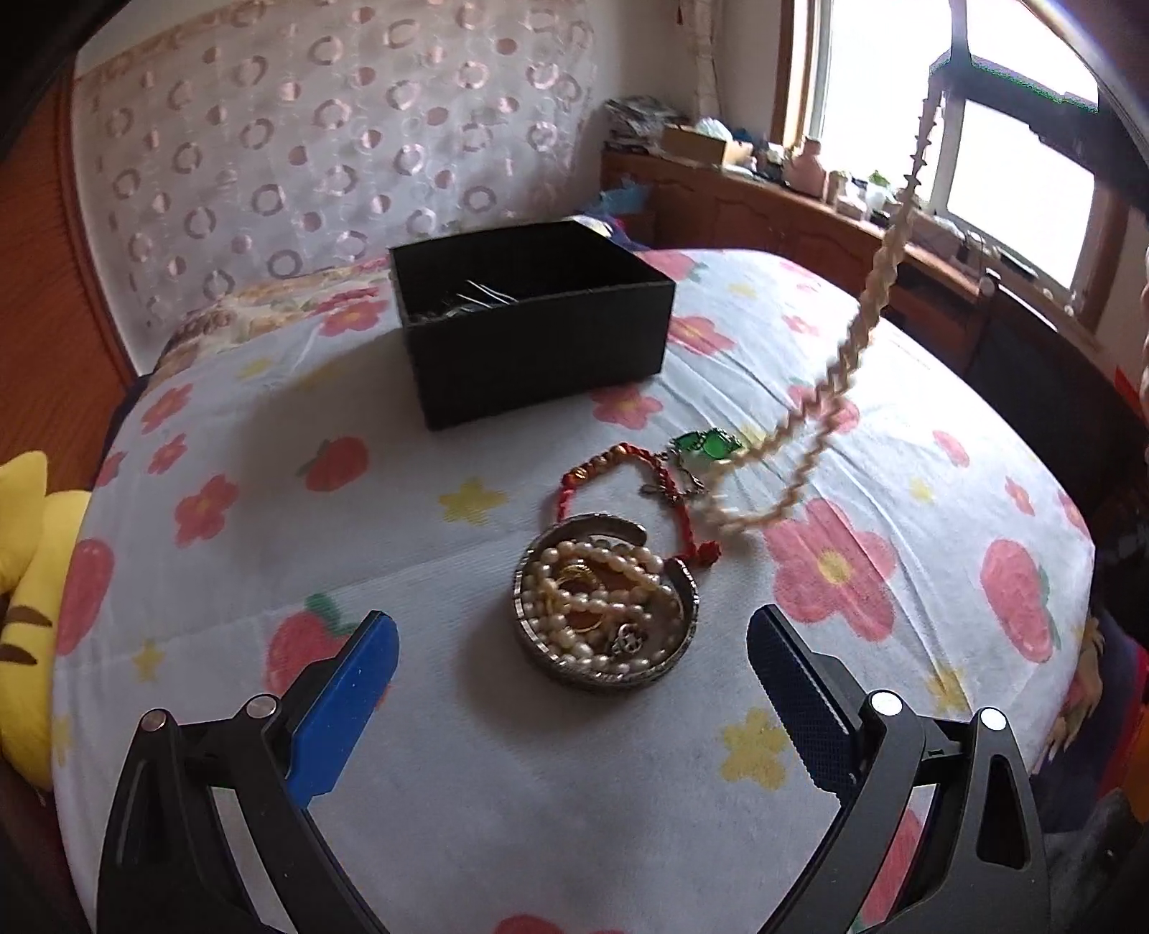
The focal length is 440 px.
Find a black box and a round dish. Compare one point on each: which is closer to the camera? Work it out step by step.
Black box: at (536, 324), depth: about 17.8 cm
Round dish: at (605, 600), depth: about 13.6 cm
Compare the depths: 13.6 < 17.8
Closer to the camera: round dish
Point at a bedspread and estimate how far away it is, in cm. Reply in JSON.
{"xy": [431, 719], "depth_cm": 11.5}
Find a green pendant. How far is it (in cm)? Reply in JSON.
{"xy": [708, 444], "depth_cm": 18.7}
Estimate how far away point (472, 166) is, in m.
1.55
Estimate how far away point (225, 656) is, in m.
0.12
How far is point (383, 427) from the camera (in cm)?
20.1
